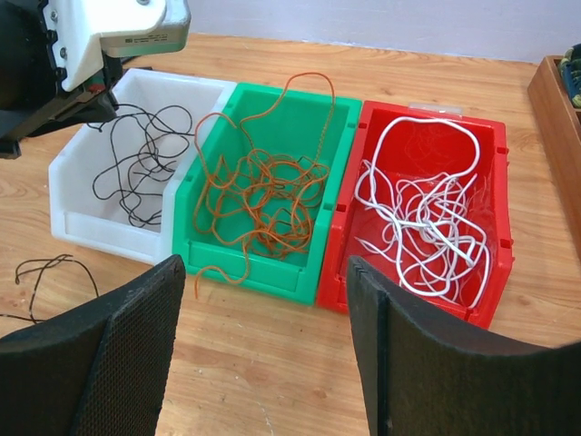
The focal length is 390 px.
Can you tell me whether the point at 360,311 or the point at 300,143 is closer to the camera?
The point at 360,311.

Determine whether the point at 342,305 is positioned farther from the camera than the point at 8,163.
No

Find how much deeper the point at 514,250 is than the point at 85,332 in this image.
I'd say 27.2 cm.

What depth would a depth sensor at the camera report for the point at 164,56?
It's 54.2 cm away.

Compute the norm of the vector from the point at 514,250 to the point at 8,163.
Close to 53.8 cm.

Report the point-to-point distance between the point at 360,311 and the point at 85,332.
roughly 8.0 cm

